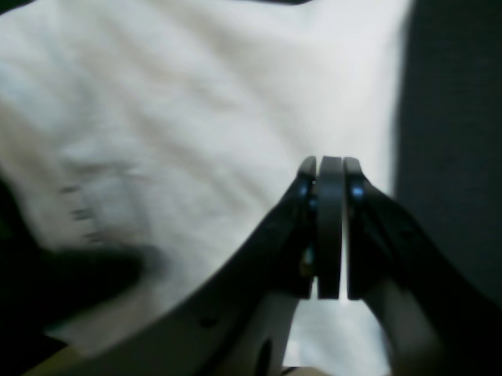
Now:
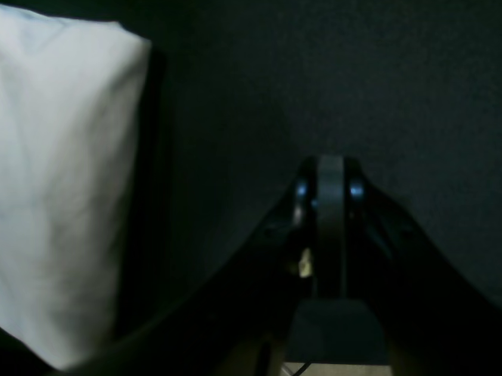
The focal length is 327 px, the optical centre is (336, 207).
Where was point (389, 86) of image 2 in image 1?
[490, 96]
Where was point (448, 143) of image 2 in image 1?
out of view
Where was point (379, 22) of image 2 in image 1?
[493, 31]
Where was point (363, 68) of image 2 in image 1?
[467, 74]
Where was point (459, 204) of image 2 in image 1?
out of view
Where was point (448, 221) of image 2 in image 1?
out of view
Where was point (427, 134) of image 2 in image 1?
out of view
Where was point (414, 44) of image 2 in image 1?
out of view
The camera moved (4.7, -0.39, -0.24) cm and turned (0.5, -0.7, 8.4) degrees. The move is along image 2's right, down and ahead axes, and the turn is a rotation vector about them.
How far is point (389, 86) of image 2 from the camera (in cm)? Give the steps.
Same point in image 1: (490, 96)
Lens distortion: small
Without the rotation = (490, 96) rotated by (-0.5, 0.7, -8.4) degrees = (477, 77)
Disparity in x = 477 - 389 = 88 px
Pixels from centre = 477 - 336 = 141 px
Depth = (focal length * move right - pixels from centre * move ahead) / disparity = (327 * 4.7 - 141 * (-0.24)) / 88 = (1536.9 - (-33.84)) / 88 = 1570.74 / 88 = 17.8 cm
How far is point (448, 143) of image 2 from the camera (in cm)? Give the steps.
Same point in image 1: out of view, so can't triangulate
Depth: about 18.4 cm
